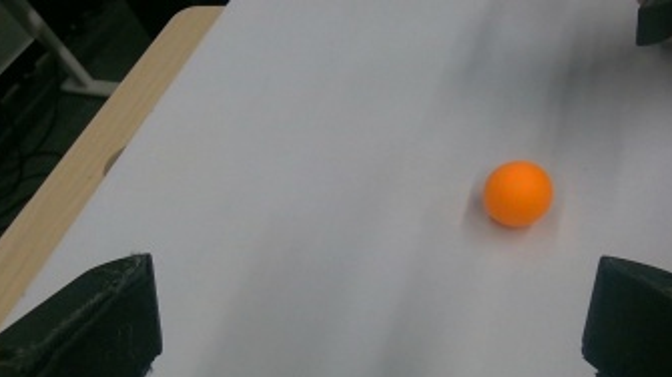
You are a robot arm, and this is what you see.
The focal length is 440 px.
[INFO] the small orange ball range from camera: 25 centimetres
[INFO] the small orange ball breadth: 4 centimetres
